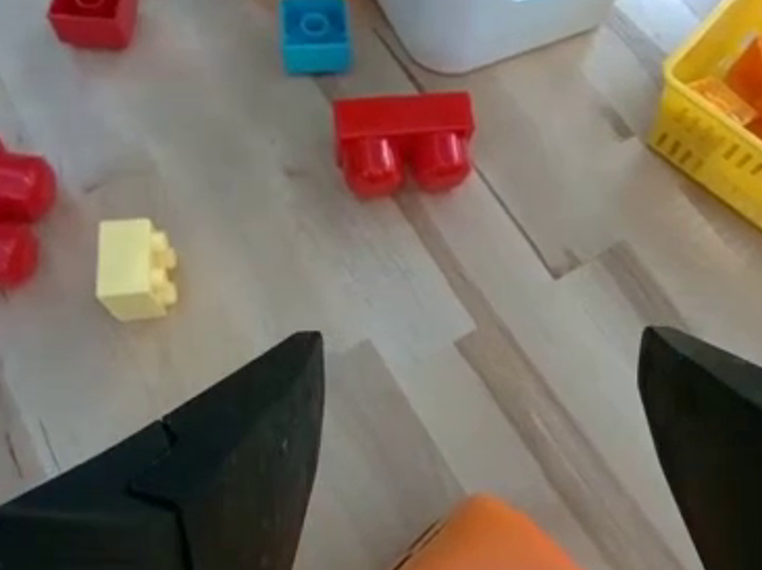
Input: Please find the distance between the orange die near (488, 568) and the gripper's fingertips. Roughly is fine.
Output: Looks like 11 cm.
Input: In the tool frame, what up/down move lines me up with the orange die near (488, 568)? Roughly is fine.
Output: Move the gripper 9 cm down.
